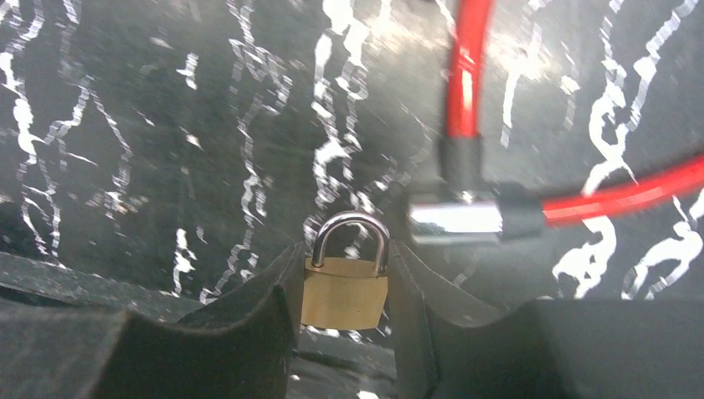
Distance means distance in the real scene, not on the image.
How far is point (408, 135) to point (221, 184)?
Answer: around 0.103 meters
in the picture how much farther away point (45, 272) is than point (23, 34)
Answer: around 0.041 meters
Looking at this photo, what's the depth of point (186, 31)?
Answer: around 0.175 meters
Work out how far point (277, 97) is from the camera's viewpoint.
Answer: around 0.179 meters
